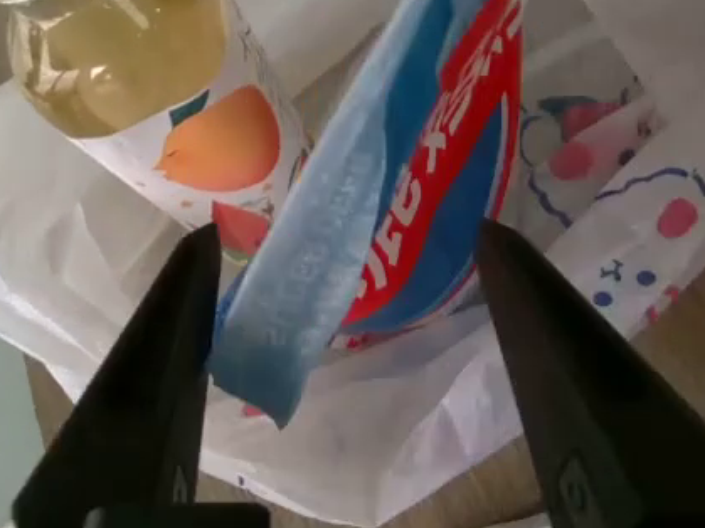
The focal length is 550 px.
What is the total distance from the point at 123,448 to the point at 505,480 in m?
0.174

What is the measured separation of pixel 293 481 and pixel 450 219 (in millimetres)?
90

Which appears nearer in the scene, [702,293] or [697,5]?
[697,5]

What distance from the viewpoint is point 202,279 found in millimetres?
107

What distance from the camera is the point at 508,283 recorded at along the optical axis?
107 millimetres

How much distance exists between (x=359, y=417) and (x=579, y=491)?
99 millimetres

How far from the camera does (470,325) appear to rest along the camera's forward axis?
0.208 metres

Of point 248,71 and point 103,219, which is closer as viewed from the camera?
point 248,71

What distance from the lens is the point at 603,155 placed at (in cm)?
23.5

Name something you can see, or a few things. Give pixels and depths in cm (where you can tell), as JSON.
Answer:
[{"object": "bottle", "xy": [127, 52], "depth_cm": 13.5}, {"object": "packet", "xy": [418, 168]}]

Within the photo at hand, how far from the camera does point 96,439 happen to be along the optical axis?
0.070 metres

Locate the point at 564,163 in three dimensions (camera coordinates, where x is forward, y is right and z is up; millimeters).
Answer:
(240, 88, 42)

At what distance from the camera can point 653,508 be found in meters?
0.066

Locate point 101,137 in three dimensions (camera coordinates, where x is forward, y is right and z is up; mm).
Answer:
(153, -72, 37)

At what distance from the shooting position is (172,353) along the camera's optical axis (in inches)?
3.32

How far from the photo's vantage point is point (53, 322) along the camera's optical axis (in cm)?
16.2
